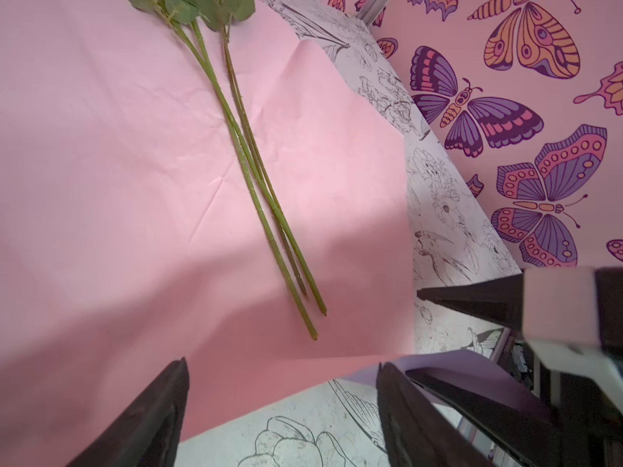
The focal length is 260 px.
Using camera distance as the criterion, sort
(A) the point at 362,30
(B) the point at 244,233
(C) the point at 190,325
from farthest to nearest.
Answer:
(A) the point at 362,30 > (B) the point at 244,233 > (C) the point at 190,325

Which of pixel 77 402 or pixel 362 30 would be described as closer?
pixel 77 402

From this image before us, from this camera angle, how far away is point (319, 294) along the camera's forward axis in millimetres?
251

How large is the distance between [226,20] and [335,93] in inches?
7.75

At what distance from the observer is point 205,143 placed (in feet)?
0.81

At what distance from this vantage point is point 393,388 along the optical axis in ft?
0.28

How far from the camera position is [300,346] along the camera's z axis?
0.738 feet

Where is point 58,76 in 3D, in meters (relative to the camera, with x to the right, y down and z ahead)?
(-0.202, -0.117, 0.183)

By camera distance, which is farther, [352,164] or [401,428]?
[352,164]

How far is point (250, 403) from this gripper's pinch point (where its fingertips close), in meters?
0.12

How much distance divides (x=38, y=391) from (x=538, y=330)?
0.23 m

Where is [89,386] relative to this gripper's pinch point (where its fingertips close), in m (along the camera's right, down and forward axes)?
(-0.112, 0.031, 0.040)

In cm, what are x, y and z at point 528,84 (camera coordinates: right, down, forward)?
(43.8, -28.5, 58.8)

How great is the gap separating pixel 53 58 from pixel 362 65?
21.62 inches

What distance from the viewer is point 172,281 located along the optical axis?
0.18 meters

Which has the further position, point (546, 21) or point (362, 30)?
point (362, 30)

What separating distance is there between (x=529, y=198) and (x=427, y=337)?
1.591 ft

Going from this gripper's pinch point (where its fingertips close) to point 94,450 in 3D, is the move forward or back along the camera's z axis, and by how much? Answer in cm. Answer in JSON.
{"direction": "back", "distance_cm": 3.9}

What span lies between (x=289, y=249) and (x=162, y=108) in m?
0.17

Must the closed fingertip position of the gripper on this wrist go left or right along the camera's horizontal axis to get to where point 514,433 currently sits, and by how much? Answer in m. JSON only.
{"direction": "right", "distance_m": 0.116}

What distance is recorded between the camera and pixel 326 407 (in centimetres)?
22.0

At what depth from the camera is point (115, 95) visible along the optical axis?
8.13 inches

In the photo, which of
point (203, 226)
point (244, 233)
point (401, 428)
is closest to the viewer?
point (401, 428)

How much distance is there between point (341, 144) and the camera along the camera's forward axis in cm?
39.2

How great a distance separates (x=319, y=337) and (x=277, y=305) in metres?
0.05

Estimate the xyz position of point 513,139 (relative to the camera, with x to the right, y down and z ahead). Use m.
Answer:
(0.434, -0.192, 0.625)

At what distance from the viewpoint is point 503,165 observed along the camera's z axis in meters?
0.65
